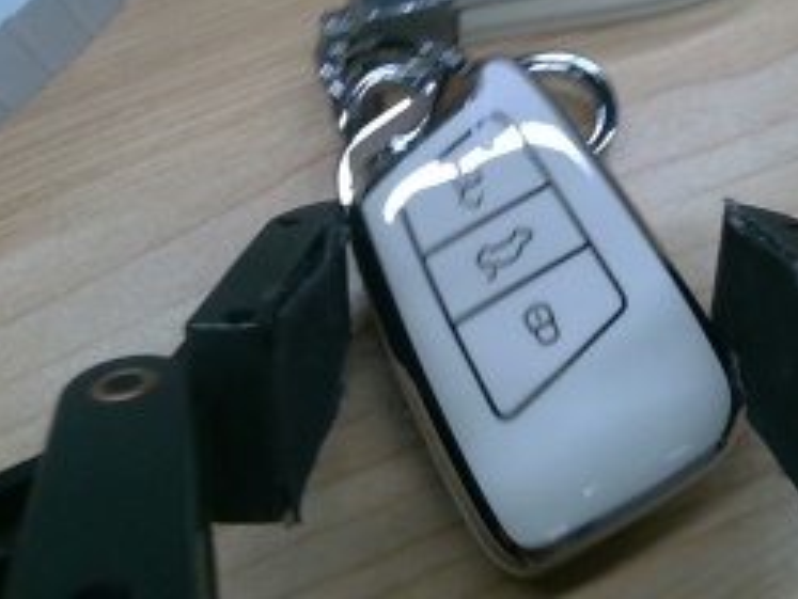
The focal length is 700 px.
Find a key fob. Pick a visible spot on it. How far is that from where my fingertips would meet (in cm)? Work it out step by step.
Where the fingertips would meet: at (524, 261), depth ~ 11.4 cm
Key fob: at (556, 357), depth ~ 8.1 cm
Ahead = object depth - fingertip depth = 8.1 - 11.4 = -3.3 cm
Right of the fingertips ~ 0.1 cm
Down from the fingertips ~ 0.9 cm
Total distance = sqrt(ahead**2 + right**2 + down**2) = sqrt((-3.3)**2 + 0.1**2 + 0.9**2) = 3.4 cm
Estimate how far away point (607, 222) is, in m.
0.09
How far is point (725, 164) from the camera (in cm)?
12.0
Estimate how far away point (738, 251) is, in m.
0.09
